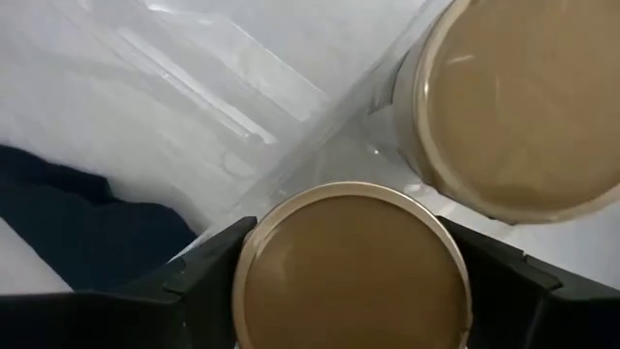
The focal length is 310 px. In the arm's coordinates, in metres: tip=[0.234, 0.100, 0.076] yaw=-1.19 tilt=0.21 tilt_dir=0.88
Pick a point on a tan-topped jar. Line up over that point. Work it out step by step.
Tan-topped jar: at (354, 267)
Spot straight below the gripper: (346, 228)
Offset right in the image ≈ 0.002 m
Offset up in the image ≈ -0.001 m
Image right, in the arm's axes = (cos(yaw), sin(yaw)) = (cos(-1.19), sin(-1.19)) = (0.372, -0.928)
Image up, in the arm's axes = (-sin(yaw), cos(yaw)) = (0.928, 0.372)
Move = offset right × image right + offset up × image up = 0.002 × (0.372, -0.928) + (-0.001) × (0.928, 0.372) = (0.000, -0.002) m
New position = tip + move = (0.234, 0.100) + (0.000, -0.002) = (0.234, 0.098) m
Length of the move = √(0.000² + (-0.002)²) = 0.002 m
Lined up before moving (within 0.02 m)? 0.002 < 0.02, so yes
